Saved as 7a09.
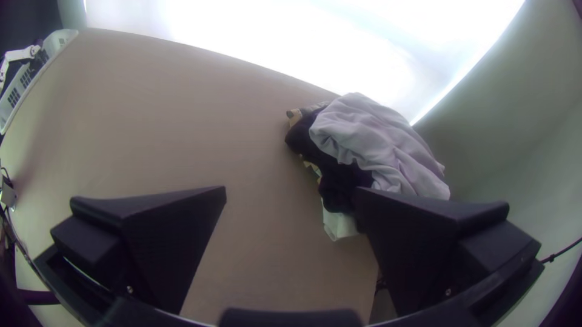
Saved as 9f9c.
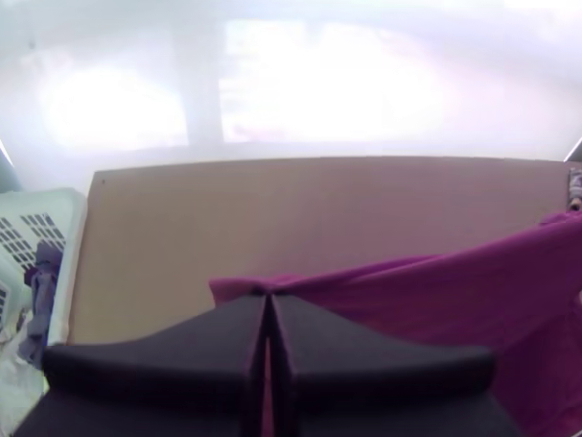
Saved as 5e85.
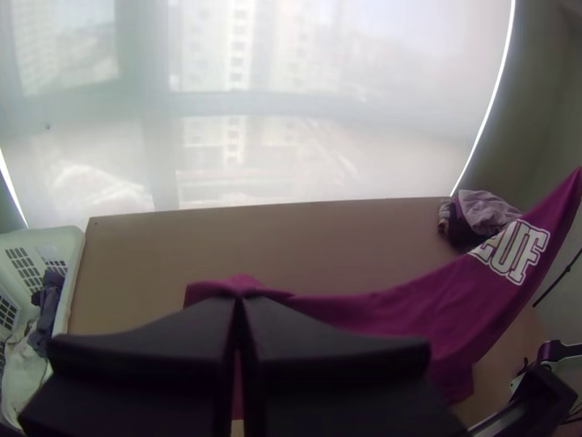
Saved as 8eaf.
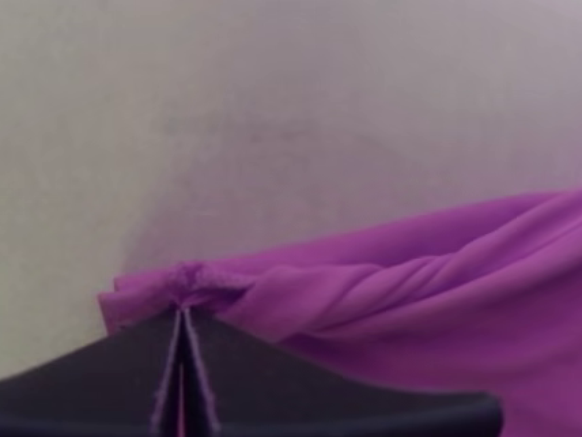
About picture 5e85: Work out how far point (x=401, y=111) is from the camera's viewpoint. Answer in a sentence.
The distance between the lens and point (x=401, y=111) is 892 mm.
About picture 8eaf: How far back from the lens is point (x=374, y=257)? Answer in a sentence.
The estimated depth of point (x=374, y=257) from the camera is 161 mm.
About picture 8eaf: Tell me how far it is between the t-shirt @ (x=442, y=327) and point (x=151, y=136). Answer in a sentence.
As the crow flies, the t-shirt @ (x=442, y=327) to point (x=151, y=136) is 124 mm.
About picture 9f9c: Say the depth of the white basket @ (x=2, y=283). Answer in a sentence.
Along the camera's viewing axis, the white basket @ (x=2, y=283) is 550 mm out.
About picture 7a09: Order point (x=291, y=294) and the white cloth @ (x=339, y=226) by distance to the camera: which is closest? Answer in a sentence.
From the camera's viewpoint, the closer of point (x=291, y=294) and the white cloth @ (x=339, y=226) is point (x=291, y=294).
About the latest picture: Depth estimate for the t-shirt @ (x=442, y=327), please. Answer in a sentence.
The distance between the lens and the t-shirt @ (x=442, y=327) is 164 mm.
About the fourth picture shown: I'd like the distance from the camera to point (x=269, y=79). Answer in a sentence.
The camera is separated from point (x=269, y=79) by 168 mm.
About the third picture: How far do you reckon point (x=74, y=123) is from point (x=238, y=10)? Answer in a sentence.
A straight line from point (x=74, y=123) to point (x=238, y=10) would be 542 mm long.
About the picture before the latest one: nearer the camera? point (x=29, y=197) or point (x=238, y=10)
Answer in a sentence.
When point (x=29, y=197) and point (x=238, y=10) are compared by distance to the camera, the closer is point (x=238, y=10).
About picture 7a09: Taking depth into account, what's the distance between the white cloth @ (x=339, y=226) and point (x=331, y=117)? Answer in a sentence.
A straight line from the white cloth @ (x=339, y=226) to point (x=331, y=117) would be 199 mm long.
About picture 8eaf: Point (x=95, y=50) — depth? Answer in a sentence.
The z-distance from the camera to point (x=95, y=50) is 147 mm.
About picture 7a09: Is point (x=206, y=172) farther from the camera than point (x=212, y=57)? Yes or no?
No.
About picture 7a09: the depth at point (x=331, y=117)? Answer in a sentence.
As far as I can tell, point (x=331, y=117) is 367 mm from the camera.
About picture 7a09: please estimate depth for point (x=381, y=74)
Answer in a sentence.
The camera depth at point (x=381, y=74) is 700 mm.
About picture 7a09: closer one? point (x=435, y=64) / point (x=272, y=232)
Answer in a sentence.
From the camera's viewpoint, the closer of point (x=435, y=64) and point (x=272, y=232) is point (x=272, y=232).
